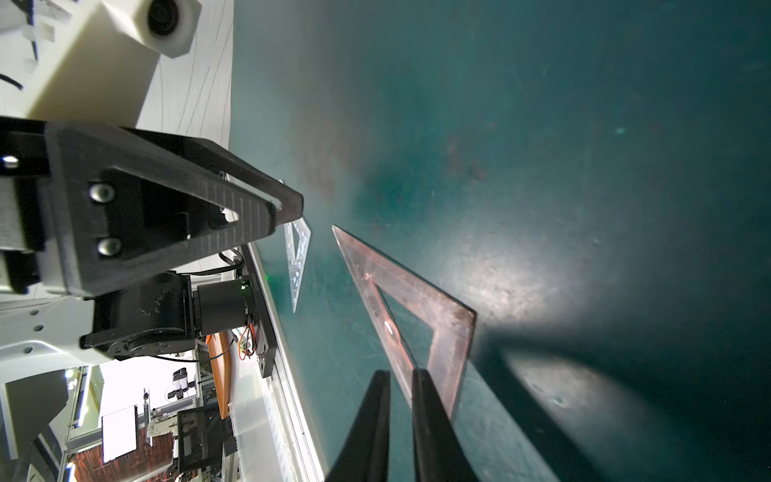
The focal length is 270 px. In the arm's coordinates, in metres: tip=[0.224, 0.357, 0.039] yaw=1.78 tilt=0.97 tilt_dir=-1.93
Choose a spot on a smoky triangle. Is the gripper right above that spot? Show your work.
Smoky triangle: pixel (451, 326)
Spot straight below the gripper: (450, 364)
Offset right in the image ~ 0.000 m
Offset up in the image ~ 0.015 m
Image right, in the arm's axes = (cos(yaw), sin(yaw)) = (cos(1.78), sin(1.78)) = (-0.208, 0.978)
Image up, in the arm's axes = (-sin(yaw), cos(yaw)) = (-0.978, -0.208)
Move = offset right * image right + offset up * image up = 0.000 * (-0.208, 0.978) + 0.015 * (-0.978, -0.208) = (-0.015, -0.003) m
Goal = tip + move = (0.224, 0.357) + (-0.015, -0.003) = (0.209, 0.354) m
Distance to move = sqrt((-0.015)**2 + (-0.003)**2) = 0.015 m
Lined up (within 0.02 m)? 0.015 < 0.02, so yes
